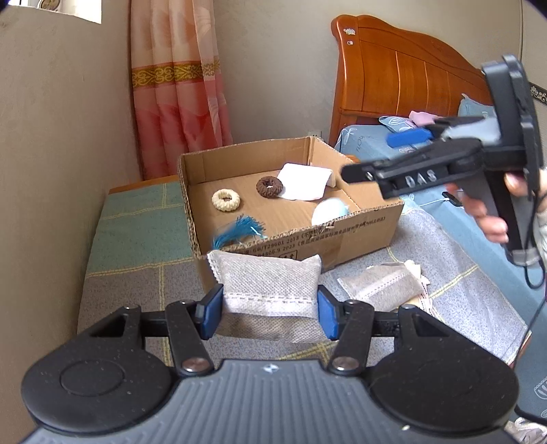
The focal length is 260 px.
Input: which one is more distant pixel (198, 127) or pixel (128, 129)
A) pixel (198, 127) B) pixel (128, 129)
Output: A) pixel (198, 127)
Input: Is pixel (152, 340) nearer the camera than pixel (334, 107), or is it the reverse?
A) pixel (334, 107) B) pixel (152, 340)
Output: B) pixel (152, 340)
Input: how far away is pixel (422, 92) from the camera in this shot
A) 2.60 meters B) 0.54 meters C) 0.25 meters D) 1.19 meters
Output: D) 1.19 meters
Input: Would pixel (92, 167) be more than 0.24 meters from the camera in this shot?
A) Yes B) No
Output: A) Yes
